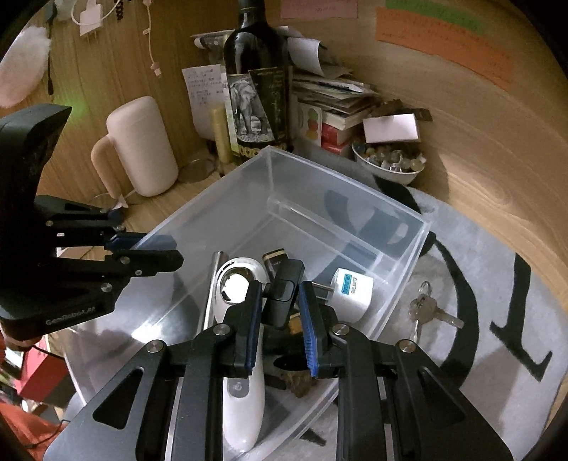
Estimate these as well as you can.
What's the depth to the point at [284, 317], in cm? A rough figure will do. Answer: 11 centimetres
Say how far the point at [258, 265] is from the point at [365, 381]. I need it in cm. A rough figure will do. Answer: 12 centimetres
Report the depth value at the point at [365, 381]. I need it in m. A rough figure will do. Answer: 0.05 metres
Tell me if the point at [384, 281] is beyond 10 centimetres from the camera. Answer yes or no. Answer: Yes
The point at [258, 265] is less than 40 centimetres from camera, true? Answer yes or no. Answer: Yes
